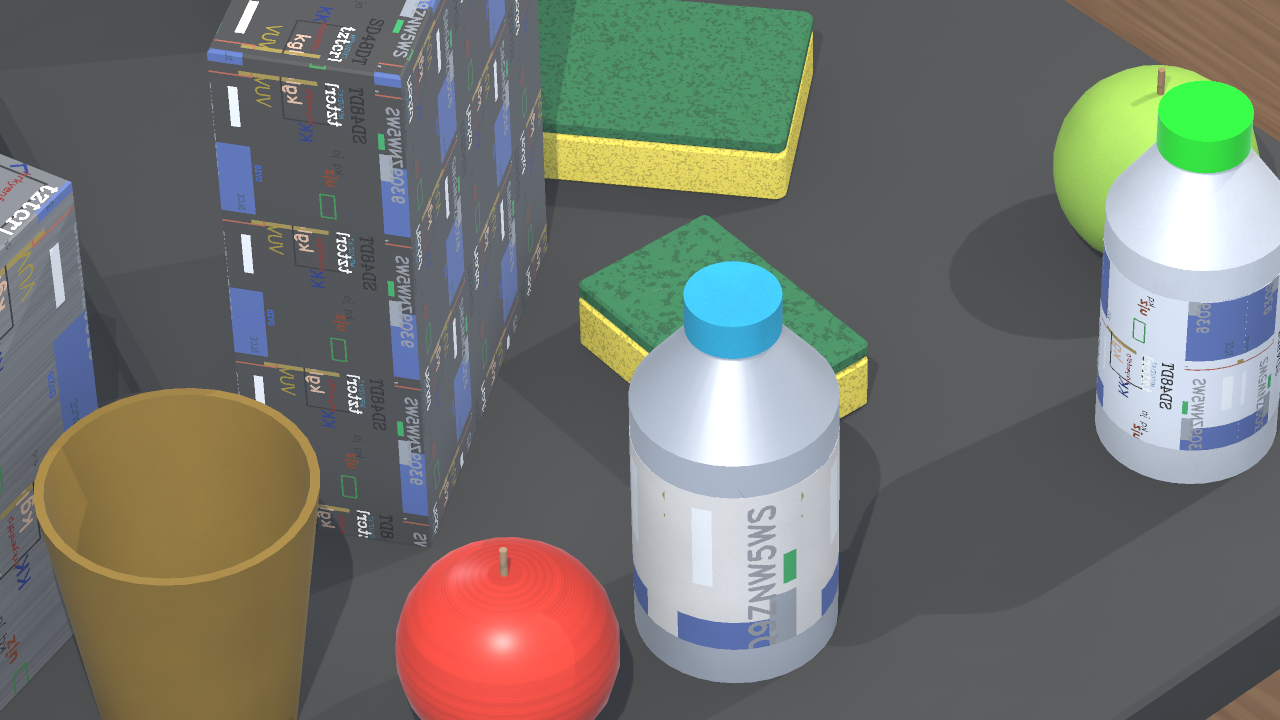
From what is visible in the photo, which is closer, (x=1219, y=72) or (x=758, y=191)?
(x=758, y=191)

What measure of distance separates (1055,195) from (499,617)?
1.079 ft

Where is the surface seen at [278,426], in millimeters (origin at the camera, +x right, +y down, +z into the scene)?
(-110, 20, 1680)

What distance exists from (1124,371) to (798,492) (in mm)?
146

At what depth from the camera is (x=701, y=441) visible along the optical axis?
1.670 metres

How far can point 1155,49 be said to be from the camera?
10.407 ft

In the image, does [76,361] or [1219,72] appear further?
[1219,72]

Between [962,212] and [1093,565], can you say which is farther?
[962,212]

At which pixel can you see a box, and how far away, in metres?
[379,231], 1.692 metres

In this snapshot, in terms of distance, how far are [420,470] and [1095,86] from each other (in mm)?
278

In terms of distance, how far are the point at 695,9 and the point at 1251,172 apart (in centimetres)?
27.5

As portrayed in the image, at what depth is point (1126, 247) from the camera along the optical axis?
1.744 meters

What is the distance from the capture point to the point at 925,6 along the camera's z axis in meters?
1.983

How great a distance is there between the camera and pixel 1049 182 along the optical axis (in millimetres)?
1909

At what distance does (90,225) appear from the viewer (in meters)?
1.902

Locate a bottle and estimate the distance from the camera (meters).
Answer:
[1191,296], 1.741 meters

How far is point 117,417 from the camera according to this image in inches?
66.41

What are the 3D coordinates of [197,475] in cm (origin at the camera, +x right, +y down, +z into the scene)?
(-13.7, 3.6, 170.6)

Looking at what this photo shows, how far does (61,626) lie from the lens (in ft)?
5.723
